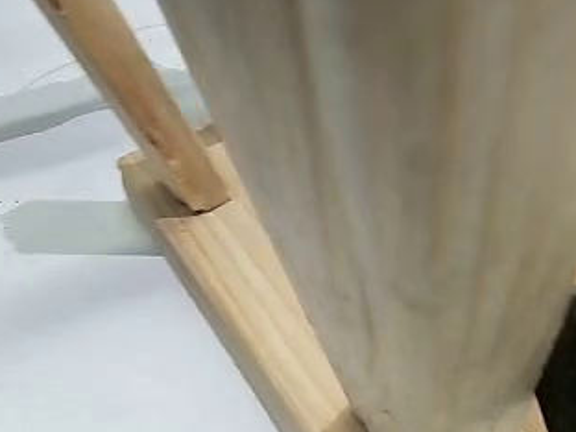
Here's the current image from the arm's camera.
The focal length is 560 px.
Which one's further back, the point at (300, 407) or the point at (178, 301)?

The point at (178, 301).

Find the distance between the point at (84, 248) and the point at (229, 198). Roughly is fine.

75 millimetres.

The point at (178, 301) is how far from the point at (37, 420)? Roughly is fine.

67 millimetres.

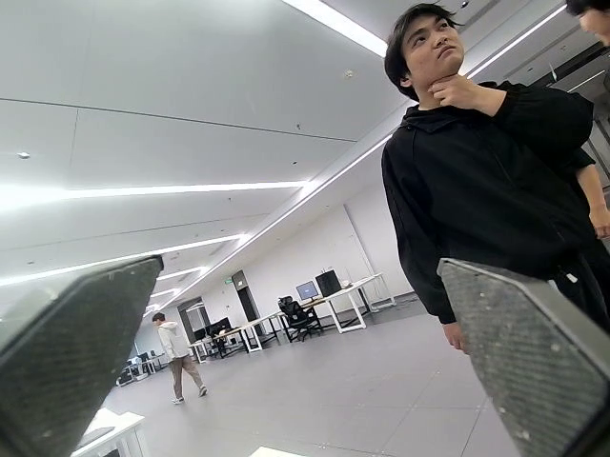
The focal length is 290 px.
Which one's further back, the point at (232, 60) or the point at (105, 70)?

The point at (232, 60).

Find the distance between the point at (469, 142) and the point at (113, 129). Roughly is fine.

2497 millimetres.

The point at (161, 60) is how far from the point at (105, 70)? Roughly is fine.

347 millimetres.

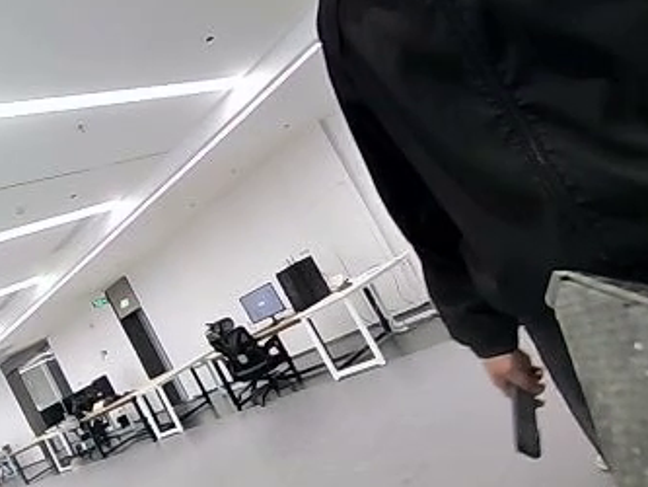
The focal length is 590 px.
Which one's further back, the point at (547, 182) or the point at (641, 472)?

The point at (547, 182).

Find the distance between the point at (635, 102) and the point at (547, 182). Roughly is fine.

94 millimetres.

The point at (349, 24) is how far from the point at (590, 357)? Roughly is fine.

643 millimetres.

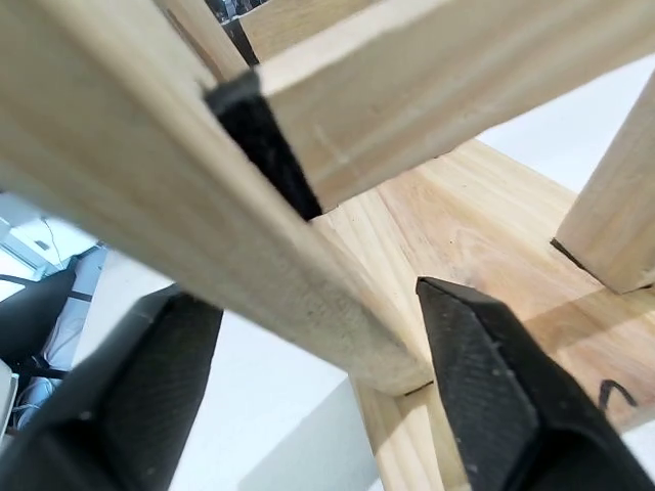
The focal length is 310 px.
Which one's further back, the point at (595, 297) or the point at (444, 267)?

The point at (444, 267).

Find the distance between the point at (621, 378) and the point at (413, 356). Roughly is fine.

69 millimetres.

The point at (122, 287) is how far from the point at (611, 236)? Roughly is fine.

352 millimetres.

